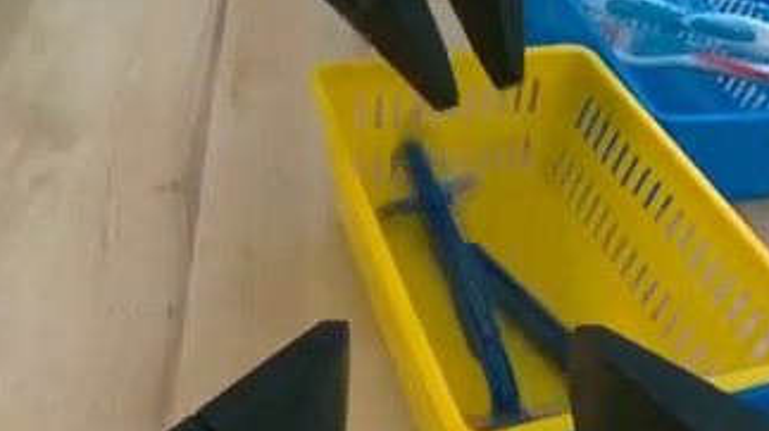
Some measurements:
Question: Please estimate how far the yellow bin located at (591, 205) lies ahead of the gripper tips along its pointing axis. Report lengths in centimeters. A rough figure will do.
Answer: 18 centimeters in the pointing direction.

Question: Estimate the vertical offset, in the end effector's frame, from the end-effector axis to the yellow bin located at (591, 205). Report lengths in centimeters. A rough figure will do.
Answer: Move the gripper 4 centimeters down.

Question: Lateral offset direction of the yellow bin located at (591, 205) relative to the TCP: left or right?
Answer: For the yellow bin located at (591, 205), it's right.

